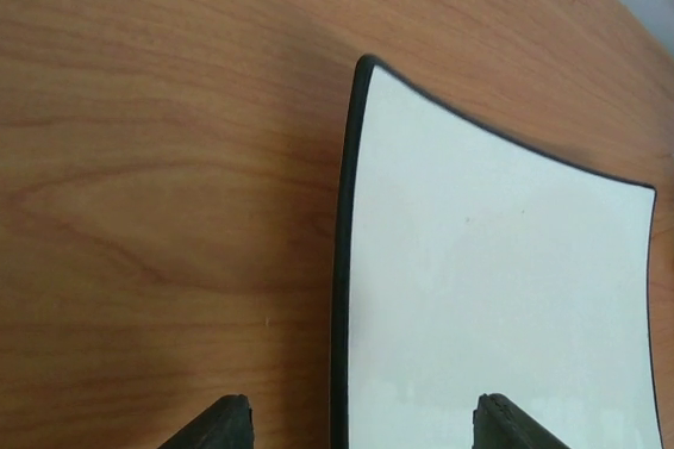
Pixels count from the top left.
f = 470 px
Q1. If the camera had to face the square off-white plate seen at (x=492, y=259) squarely, which way would it rotate, left or right?
A1. right

Q2. Is it false that the square off-white plate seen at (x=492, y=259) sits right of the photo's centre?
A2. no

